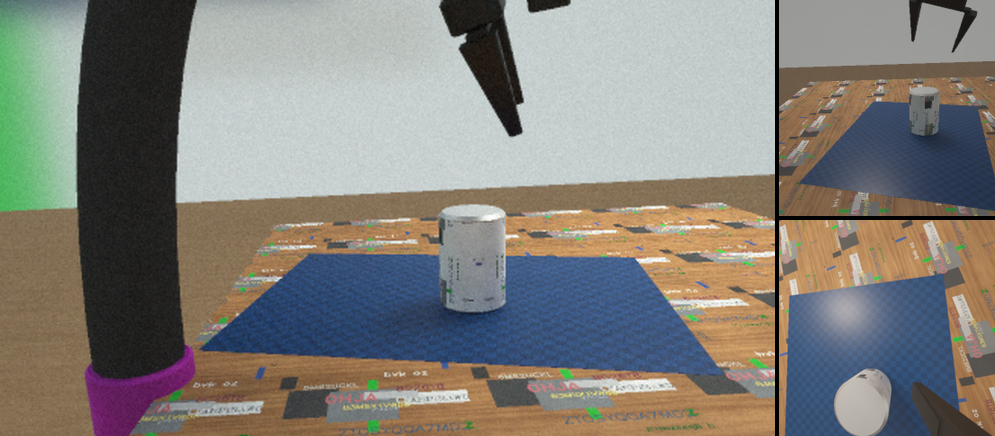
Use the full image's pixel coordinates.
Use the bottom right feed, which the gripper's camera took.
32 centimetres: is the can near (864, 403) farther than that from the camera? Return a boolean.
false
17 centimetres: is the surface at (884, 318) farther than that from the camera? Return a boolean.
true
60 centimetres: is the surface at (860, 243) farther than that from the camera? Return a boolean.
false
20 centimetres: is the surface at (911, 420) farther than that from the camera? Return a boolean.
true
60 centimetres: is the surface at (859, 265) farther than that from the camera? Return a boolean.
false
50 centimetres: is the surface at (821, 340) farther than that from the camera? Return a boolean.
false
